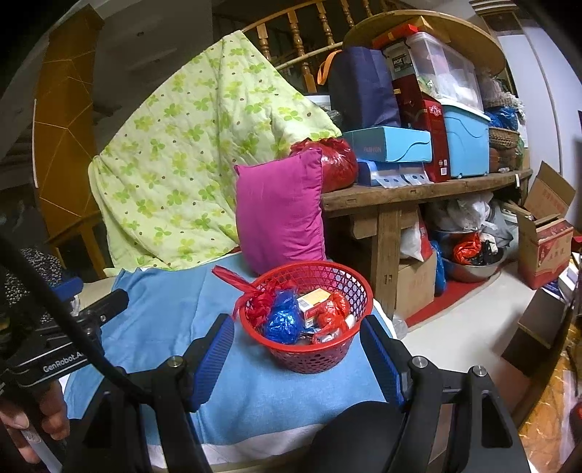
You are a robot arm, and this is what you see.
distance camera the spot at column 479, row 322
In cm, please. 80 cm
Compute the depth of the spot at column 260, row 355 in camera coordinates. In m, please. 0.44 m
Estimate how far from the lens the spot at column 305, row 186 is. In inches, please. 19 in
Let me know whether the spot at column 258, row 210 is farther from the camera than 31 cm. yep
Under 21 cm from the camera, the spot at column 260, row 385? nope
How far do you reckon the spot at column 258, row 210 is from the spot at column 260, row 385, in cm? 43 cm
